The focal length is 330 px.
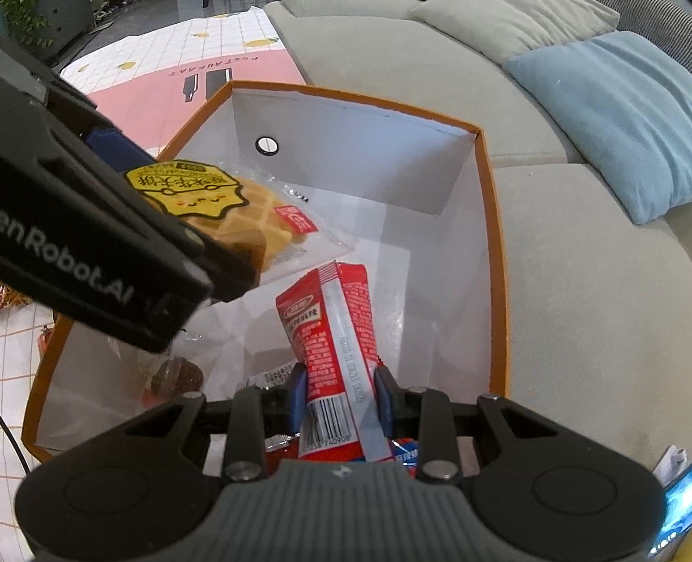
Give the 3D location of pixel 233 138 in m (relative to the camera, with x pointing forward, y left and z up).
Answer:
(0.270, 0.100, 0.129)

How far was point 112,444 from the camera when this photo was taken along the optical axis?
53 mm

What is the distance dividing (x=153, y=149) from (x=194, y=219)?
32.8 cm

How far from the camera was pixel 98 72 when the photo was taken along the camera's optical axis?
1.579 feet

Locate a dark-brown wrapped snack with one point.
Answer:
[177, 372]

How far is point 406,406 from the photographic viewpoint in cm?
9.2

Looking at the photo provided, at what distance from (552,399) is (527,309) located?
0.278 ft

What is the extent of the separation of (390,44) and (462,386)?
682mm

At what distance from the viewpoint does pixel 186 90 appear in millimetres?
419

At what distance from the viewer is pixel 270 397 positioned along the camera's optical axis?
0.094 m

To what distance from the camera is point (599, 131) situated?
37.4cm

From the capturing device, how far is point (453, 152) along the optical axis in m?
0.246

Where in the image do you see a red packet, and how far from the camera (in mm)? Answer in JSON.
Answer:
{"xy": [334, 323], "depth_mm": 135}

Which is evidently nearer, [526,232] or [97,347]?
[97,347]

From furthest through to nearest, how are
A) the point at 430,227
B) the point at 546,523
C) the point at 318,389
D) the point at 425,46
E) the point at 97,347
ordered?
the point at 425,46 → the point at 430,227 → the point at 97,347 → the point at 318,389 → the point at 546,523

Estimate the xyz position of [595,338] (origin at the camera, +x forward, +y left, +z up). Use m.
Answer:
(0.257, -0.245, -0.053)

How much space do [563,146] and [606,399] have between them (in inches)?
16.17

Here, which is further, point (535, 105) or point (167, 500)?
point (535, 105)

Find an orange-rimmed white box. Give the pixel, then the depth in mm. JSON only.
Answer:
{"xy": [497, 260], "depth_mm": 163}

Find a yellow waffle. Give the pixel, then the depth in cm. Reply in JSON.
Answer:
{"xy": [242, 211], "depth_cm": 12.4}

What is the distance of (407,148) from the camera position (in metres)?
0.255
